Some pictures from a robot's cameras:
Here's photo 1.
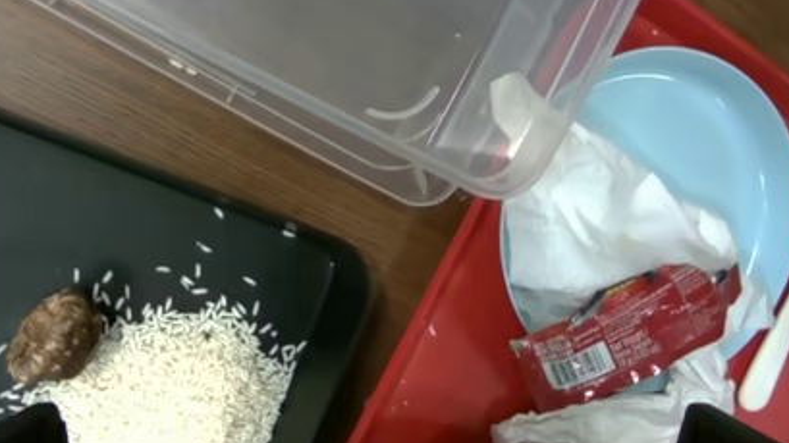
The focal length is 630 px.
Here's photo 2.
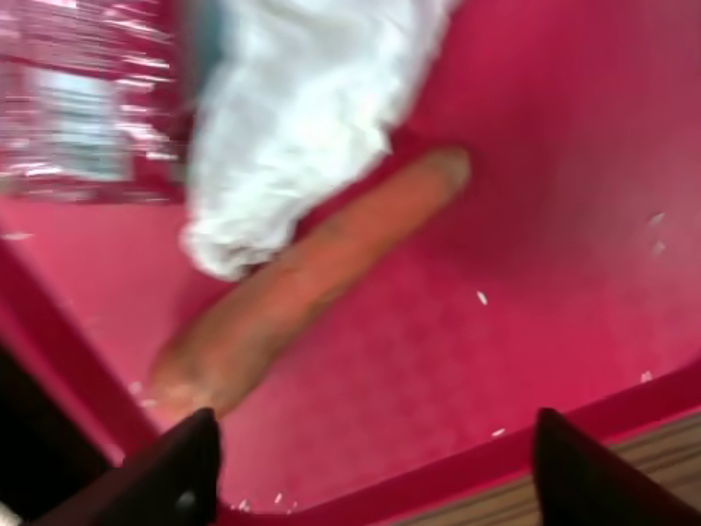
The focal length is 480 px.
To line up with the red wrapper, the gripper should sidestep left.
